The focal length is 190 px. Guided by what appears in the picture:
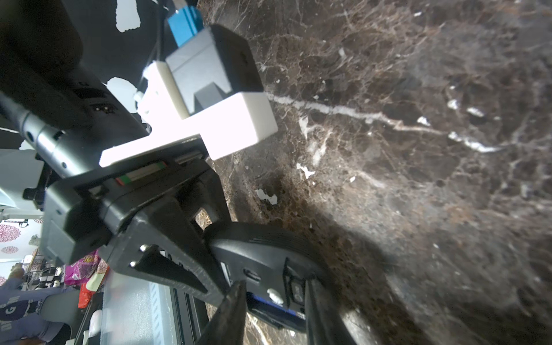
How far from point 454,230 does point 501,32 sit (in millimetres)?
87

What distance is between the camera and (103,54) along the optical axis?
0.427 metres

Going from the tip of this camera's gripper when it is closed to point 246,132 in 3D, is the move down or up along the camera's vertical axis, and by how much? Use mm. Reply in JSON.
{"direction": "up", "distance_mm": 69}

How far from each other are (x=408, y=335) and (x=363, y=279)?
0.090ft

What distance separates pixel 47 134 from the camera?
114 millimetres

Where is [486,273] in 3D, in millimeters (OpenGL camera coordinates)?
(88, -37, -79)

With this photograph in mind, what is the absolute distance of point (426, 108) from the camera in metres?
0.103

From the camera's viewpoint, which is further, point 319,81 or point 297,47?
point 297,47

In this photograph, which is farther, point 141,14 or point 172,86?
point 141,14

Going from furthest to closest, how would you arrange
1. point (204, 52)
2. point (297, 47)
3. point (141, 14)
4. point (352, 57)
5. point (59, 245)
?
point (141, 14), point (297, 47), point (352, 57), point (59, 245), point (204, 52)

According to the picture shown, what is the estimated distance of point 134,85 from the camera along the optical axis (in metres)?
0.479

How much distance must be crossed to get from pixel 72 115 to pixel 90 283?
0.663 metres

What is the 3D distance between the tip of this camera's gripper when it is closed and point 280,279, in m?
0.009

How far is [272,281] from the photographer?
0.351 ft

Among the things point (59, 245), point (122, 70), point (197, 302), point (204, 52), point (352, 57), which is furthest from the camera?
point (122, 70)

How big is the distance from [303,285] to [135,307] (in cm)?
41.2

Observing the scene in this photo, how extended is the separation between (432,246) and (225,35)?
0.128 meters

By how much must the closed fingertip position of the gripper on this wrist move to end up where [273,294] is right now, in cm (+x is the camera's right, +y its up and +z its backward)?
(-0.1, -1.1, -1.4)

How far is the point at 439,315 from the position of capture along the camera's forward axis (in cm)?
8.6

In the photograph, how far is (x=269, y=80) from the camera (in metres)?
0.202

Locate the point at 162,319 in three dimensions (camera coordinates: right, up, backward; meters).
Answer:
(-0.154, -0.184, -0.268)

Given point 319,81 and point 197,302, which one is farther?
point 197,302

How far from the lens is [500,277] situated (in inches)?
3.01

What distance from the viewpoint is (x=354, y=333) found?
0.356ft

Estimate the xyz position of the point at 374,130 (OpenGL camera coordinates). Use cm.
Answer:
(6.3, 2.7, -11.9)

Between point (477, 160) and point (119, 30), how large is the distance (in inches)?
23.98

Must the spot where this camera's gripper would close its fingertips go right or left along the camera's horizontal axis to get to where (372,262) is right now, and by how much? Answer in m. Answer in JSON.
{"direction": "right", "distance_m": 0.055}
